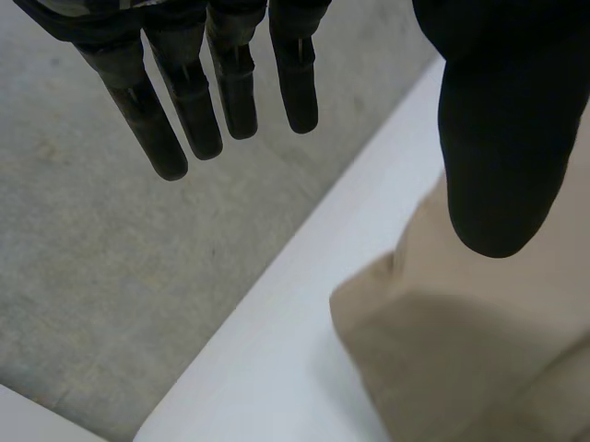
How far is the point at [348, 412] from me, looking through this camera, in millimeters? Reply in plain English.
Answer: From the lens, the point at [348, 412] is about 290 millimeters away.
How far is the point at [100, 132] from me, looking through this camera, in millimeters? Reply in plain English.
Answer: From the lens, the point at [100, 132] is about 587 millimeters away.
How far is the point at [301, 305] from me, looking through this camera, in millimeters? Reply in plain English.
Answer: From the lens, the point at [301, 305] is about 475 millimeters away.
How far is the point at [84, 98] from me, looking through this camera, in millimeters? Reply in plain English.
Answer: From the lens, the point at [84, 98] is about 576 millimeters away.
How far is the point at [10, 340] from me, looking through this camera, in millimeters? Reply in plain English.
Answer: From the lens, the point at [10, 340] is about 562 millimeters away.
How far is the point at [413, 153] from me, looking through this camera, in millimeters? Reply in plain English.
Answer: From the lens, the point at [413, 153] is about 540 millimeters away.
